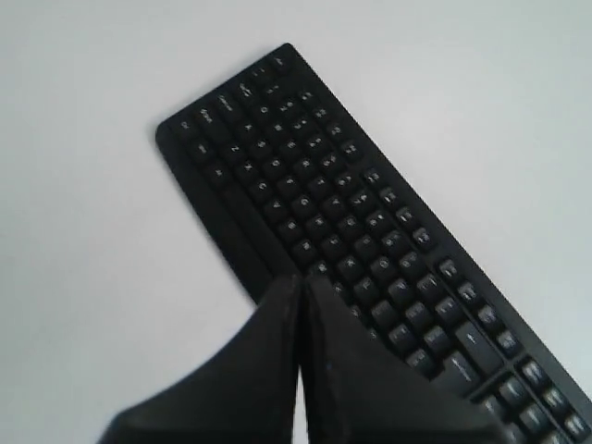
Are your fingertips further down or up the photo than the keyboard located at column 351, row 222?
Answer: Down.
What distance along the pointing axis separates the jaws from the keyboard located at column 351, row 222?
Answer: 0.208 m.
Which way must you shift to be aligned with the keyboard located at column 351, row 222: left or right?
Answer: Right.
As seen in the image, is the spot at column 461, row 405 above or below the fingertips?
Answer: Below.
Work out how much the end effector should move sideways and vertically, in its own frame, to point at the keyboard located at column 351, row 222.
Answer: Right: 0.043 m; down: 0.056 m.
